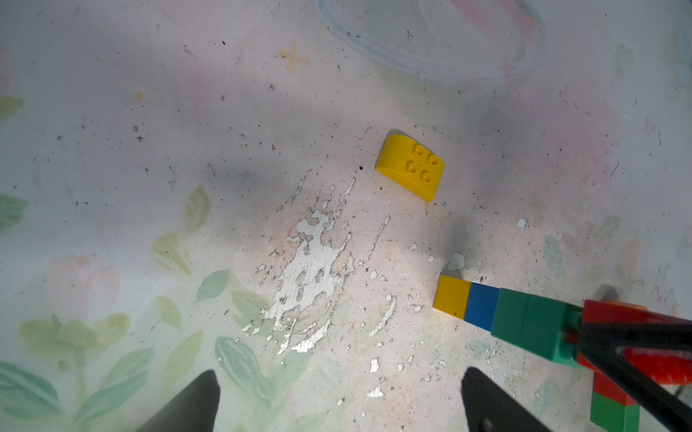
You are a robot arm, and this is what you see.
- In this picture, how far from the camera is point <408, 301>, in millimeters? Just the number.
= 233
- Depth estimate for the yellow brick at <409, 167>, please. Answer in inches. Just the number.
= 8.5
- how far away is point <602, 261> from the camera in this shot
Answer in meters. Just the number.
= 0.335
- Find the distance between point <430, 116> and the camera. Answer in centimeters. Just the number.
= 24.9
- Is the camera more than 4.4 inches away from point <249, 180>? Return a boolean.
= True
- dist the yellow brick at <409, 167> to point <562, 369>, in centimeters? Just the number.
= 31.8
